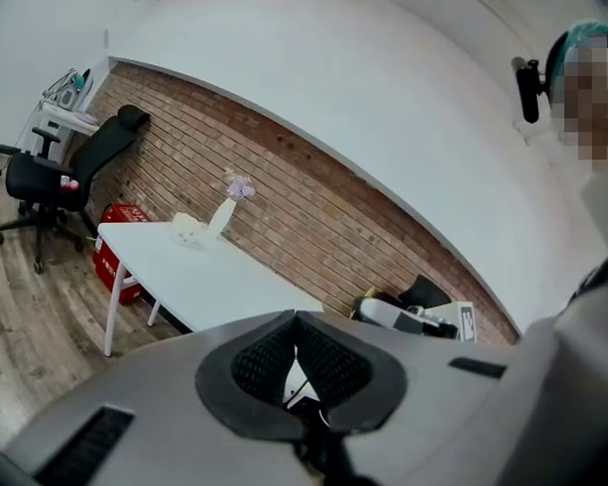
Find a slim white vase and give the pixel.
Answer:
(225, 214)

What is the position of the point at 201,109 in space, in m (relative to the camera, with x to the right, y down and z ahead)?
(-0.650, -0.842, 0.814)

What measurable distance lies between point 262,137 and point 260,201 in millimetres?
375

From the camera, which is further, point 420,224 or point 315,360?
point 420,224

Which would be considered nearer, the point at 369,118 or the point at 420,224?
the point at 369,118

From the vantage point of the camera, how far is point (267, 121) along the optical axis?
843 millimetres

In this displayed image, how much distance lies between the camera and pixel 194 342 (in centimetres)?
6.3

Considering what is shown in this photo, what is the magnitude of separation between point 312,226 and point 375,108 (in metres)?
0.716

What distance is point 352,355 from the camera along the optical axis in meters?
0.066

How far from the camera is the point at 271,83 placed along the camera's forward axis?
0.681 metres

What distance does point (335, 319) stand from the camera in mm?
100

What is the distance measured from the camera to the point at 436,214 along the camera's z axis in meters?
0.796

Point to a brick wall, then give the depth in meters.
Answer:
(306,218), 0.918 meters

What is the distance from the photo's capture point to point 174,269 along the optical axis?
419 millimetres

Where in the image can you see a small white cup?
(191, 233)

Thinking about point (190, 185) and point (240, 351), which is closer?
point (240, 351)

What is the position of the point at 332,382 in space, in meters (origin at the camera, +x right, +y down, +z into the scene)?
(0.015, 0.073, 0.078)

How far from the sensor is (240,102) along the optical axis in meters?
0.767

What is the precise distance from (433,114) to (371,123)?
17.07 inches

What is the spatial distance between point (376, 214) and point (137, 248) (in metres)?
1.044
